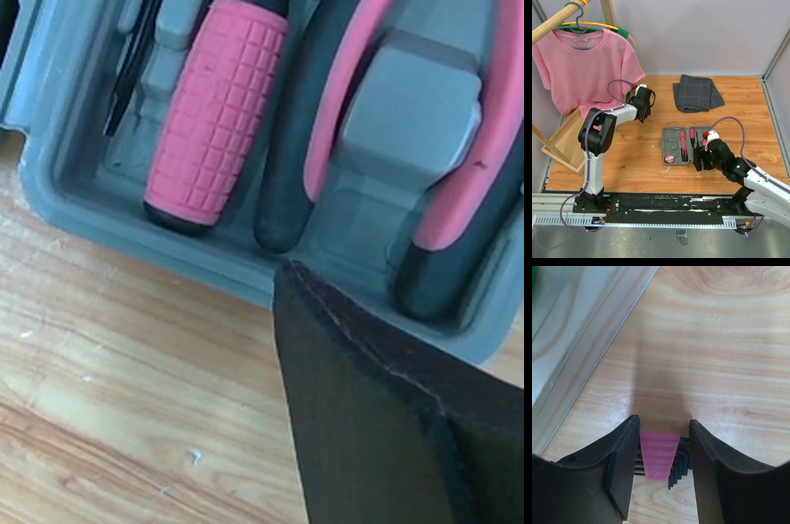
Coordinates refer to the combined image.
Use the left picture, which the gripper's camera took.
**camera distance: the surface at 369,362 less than the tool case at 40,145? True or false?**
true

**Tell me how far into the scene the surface at 358,173 sits, measured from the camera.**
7.4 inches

**Is the surface at 393,125 less than 9 inches out from the lens? True or false?**
true

**I want to know how far the pink-handled screwdriver at 219,108 is from the camera.**
6.5 inches

